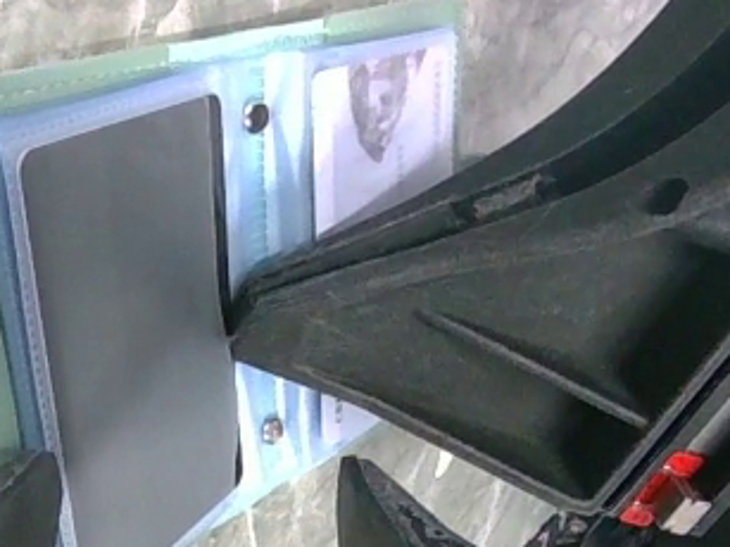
[INFO] shallower of pixel (34, 231) and pixel (697, 343): pixel (34, 231)
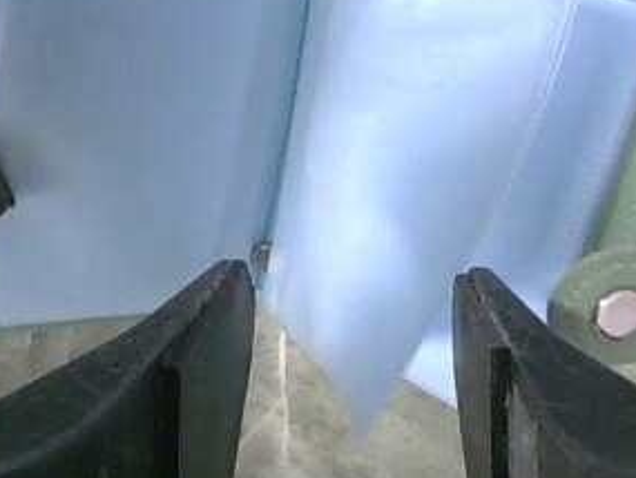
[INFO] shallower of pixel (300, 41) and pixel (496, 34): pixel (496, 34)
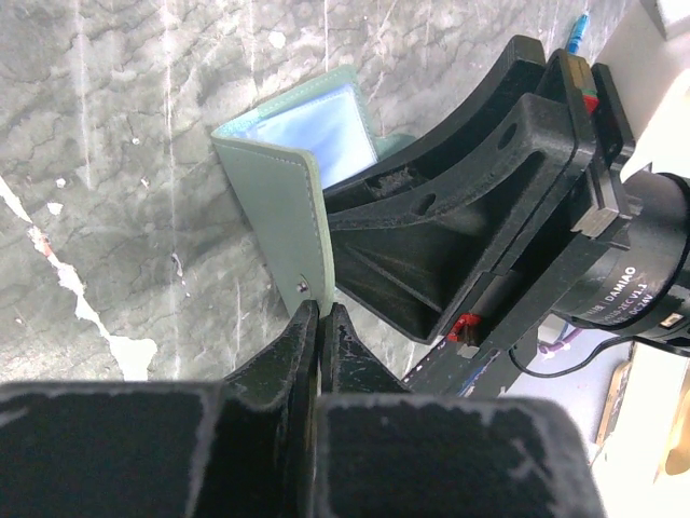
[INFO] shallower of pixel (459, 16) and pixel (387, 35): pixel (387, 35)
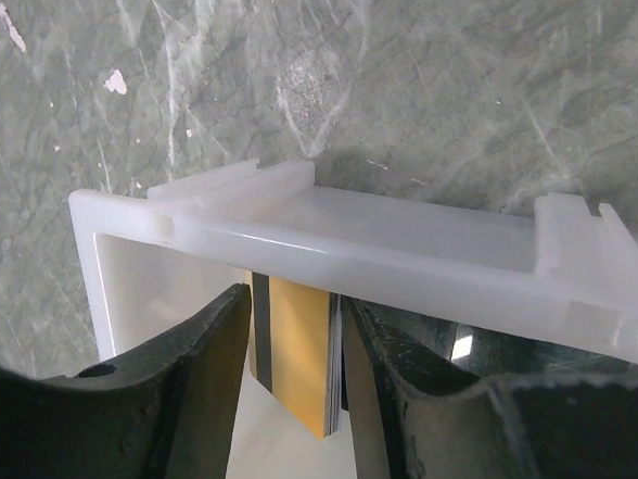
[INFO] shallower of pixel (369, 76) and pixel (164, 139): pixel (369, 76)
